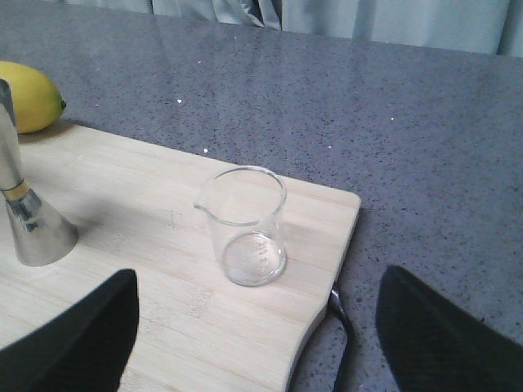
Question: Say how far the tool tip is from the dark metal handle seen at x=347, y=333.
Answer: 13.9cm.

